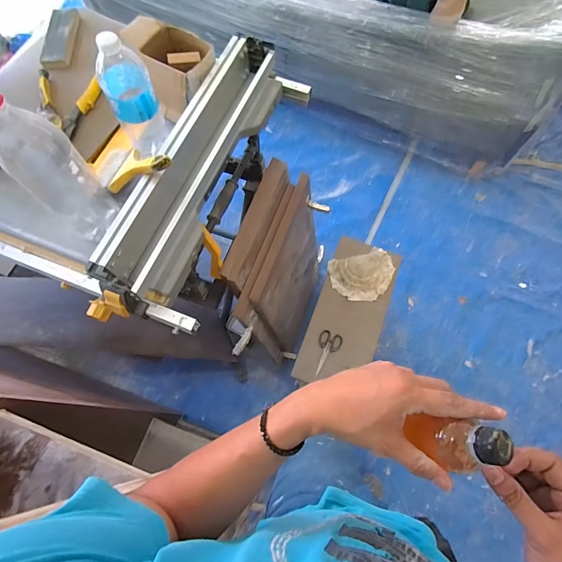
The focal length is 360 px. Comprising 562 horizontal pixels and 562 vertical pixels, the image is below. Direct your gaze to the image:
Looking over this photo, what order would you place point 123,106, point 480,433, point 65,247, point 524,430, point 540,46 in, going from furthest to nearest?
point 524,430
point 540,46
point 65,247
point 123,106
point 480,433

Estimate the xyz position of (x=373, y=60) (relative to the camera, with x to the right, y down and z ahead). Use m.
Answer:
(0.365, -0.867, 1.429)

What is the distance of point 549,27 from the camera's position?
1104mm

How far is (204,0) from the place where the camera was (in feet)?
4.742

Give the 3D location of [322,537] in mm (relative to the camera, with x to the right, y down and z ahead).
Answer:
(41, 252, 348)

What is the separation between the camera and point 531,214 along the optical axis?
1649 millimetres

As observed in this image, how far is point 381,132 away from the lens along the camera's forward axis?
177.0 cm

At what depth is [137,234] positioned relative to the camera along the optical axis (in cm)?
63.5

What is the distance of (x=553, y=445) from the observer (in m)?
1.318

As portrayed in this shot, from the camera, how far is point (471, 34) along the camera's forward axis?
120.6 cm

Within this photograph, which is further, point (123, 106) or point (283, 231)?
point (283, 231)

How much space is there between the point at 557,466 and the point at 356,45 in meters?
1.519

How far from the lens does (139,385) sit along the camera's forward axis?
1.419 metres

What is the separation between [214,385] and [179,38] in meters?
1.119

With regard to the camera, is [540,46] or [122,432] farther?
[540,46]

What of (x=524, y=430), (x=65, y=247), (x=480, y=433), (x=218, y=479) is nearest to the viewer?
(x=480, y=433)

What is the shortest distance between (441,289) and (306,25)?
3.850 feet

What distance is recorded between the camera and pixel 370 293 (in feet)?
3.507

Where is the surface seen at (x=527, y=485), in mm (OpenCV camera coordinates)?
(250, 208, 359)

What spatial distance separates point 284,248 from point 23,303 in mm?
676

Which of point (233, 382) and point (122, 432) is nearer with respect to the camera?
point (122, 432)

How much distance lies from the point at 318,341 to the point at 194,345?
39.5 cm

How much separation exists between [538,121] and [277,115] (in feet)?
3.729
